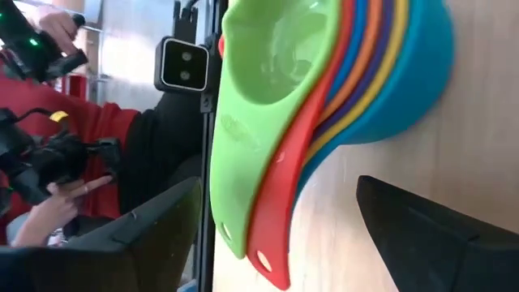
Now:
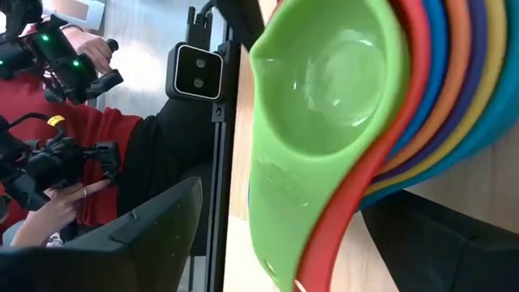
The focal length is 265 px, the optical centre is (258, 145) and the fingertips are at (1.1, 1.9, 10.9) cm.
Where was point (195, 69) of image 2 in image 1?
[182, 62]
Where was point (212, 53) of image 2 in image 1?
[198, 47]
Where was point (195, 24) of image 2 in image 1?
[181, 18]
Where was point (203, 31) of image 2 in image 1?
[188, 25]
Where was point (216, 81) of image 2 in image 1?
[203, 73]
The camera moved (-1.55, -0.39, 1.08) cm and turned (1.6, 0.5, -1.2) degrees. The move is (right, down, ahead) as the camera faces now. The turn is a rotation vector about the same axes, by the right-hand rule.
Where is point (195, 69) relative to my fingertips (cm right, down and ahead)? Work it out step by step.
Match in image 1: (182, 62)
Lens distortion: small, but the point shifts too little to triangulate reliably
Depth ≈ 23.1 cm
Right of the camera = (x - centre x) * depth / focal length = (195 - 258) * 23.1 / 265 = -5.5 cm
Down from the camera = (y - centre y) * depth / focal length = (69 - 145) * 23.1 / 265 = -6.6 cm
Offset = (right, down, depth) - fingertips = (-5.5, -6.6, 23.1) - (1.1, 1.9, 10.9) = (-6.6, -8.5, 12.2) cm
Between the fingers? no
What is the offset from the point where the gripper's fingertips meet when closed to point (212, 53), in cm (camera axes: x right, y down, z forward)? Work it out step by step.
Match in image 1: (198, 47)
Lens distortion: small
Without the rotation = (198, 47) rotated by (-1.6, -0.5, 1.2) degrees = (198, 54)
Disparity in x = 198 - 212 = -14 px
Pixels from centre = 198 - 258 = -60 px
Depth = (focal length * move right - pixels from centre * move ahead) / disparity = (265 * (-1.55) - (-60) * 1.08) / (-14) = (-410.75 - (-64.8)) / (-14) = -345.95 / (-14) = 24.7 cm
Right of the camera = (x - centre x) * depth / focal length = (212 - 258) * 24.7 / 265 = -4.3 cm
Down from the camera = (y - centre y) * depth / focal length = (53 - 145) * 24.7 / 265 = -8.6 cm
Offset = (right, down, depth) - fingertips = (-4.3, -8.6, 24.7) - (1.1, 1.9, 10.9) = (-5.4, -10.5, 13.8) cm
Between the fingers? no
